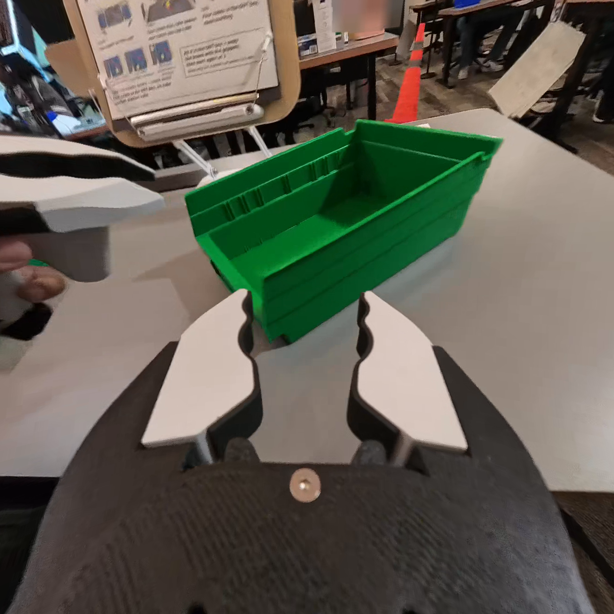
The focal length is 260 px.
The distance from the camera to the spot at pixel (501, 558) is 1.7 in.
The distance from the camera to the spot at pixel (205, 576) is 1.6 in.
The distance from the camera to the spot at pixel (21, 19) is 54.3 in.
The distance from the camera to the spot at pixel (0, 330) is 6.7 in.
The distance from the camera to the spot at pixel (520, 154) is 17.2 in.
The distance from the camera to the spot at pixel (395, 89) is 150.7 in.
